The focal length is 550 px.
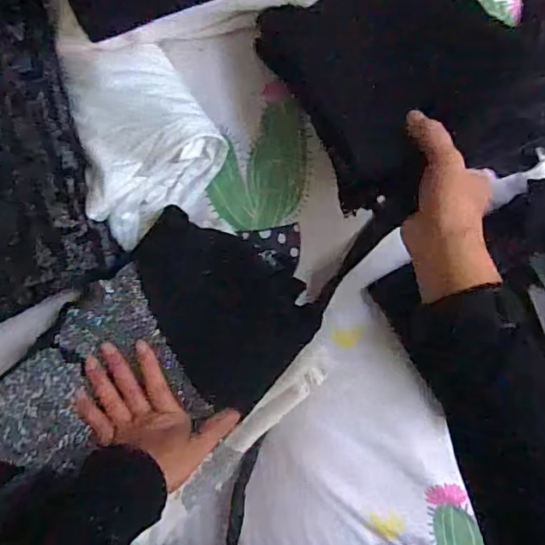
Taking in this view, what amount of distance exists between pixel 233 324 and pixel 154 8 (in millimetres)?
306

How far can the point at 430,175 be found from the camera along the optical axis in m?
0.402

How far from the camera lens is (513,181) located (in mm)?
506

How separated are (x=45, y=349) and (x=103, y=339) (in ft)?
0.179

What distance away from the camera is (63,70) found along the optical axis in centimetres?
54.7

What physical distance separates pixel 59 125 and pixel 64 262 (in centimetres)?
13.3

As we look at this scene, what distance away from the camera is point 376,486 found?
0.552 meters

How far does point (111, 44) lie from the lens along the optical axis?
55.3 centimetres

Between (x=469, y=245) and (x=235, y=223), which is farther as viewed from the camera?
(x=235, y=223)

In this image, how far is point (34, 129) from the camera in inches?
20.72

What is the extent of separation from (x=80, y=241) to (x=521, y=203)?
0.419m

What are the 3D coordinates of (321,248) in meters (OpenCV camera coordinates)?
(0.050, -0.027, 0.545)

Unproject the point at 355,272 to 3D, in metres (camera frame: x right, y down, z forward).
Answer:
(0.084, -0.003, 0.546)

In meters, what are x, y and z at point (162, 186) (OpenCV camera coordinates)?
(-0.110, -0.089, 0.550)

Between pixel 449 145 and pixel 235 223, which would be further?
pixel 235 223

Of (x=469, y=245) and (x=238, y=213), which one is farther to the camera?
(x=238, y=213)

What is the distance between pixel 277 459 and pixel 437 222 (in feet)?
1.000

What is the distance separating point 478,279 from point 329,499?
29.9cm

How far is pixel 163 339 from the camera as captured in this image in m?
0.534

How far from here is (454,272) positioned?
0.374m

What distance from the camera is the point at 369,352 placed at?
550 millimetres
